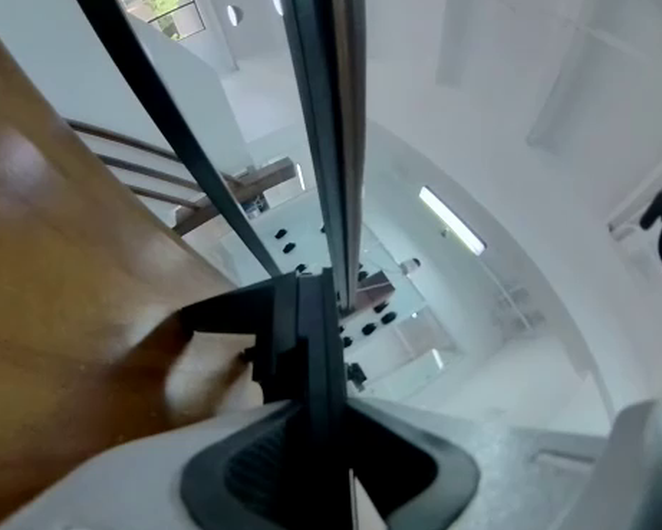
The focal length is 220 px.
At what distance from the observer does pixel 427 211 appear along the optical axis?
3805 millimetres

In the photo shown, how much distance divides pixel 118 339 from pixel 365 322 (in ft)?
11.517

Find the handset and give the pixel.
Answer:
(312, 361)

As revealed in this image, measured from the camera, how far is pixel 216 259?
10.453 ft

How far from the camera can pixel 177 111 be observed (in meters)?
0.171

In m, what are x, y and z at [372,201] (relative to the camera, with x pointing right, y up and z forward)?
(0.802, 1.228, 4.156)

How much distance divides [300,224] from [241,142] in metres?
2.538

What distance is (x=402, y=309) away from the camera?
3.465 meters

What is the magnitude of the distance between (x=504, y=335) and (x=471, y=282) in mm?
1077

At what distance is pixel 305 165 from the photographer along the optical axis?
13.083 ft

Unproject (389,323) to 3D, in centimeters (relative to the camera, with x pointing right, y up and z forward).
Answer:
(96.4, -94.1, 337.7)

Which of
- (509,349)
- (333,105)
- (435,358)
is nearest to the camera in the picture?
(333,105)

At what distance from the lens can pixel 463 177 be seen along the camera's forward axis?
173.6 cm

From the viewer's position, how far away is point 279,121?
3.026 meters

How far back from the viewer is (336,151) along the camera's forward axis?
13.78 inches

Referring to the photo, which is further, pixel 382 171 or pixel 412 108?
pixel 382 171

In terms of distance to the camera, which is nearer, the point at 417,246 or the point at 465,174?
the point at 465,174

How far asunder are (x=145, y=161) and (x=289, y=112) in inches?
101.55
